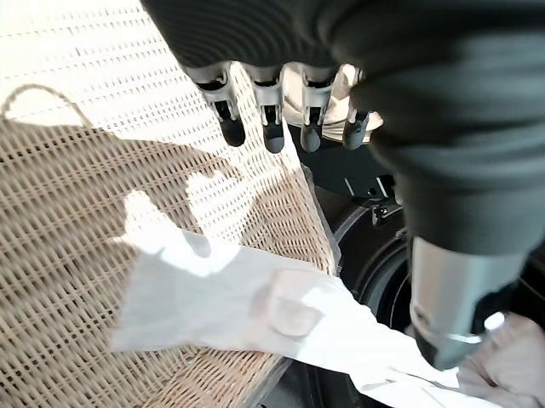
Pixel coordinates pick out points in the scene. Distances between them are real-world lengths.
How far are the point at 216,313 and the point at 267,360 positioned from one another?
0.07 meters

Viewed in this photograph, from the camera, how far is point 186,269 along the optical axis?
0.828 ft

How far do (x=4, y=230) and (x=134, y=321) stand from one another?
0.11 metres

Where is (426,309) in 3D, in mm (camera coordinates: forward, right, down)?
(76, 42, 26)

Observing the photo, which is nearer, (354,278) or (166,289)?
(166,289)

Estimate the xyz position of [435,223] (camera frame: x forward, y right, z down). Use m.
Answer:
(0.061, 0.036, 0.001)

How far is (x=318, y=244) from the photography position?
0.29m

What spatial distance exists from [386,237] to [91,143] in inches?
12.99

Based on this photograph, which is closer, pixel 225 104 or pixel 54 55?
pixel 225 104

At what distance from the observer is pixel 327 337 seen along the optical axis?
272 millimetres

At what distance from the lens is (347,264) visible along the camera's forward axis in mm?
375

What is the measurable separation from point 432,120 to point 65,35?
27.0cm

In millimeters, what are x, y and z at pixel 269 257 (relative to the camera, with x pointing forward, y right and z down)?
(314, -11, 46)

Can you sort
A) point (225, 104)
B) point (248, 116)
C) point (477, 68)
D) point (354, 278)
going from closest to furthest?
point (477, 68) < point (225, 104) < point (248, 116) < point (354, 278)

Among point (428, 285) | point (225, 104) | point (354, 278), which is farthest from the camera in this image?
point (354, 278)

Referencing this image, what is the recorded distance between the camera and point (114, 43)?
22.0 cm

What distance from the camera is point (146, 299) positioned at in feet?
0.76

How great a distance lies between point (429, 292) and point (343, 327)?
232mm

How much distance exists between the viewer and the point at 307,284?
0.29 m

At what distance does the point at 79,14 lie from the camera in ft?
0.67

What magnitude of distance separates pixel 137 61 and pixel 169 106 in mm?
42

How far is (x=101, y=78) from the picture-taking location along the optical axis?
21.4 centimetres

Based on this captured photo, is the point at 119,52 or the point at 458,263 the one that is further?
the point at 119,52
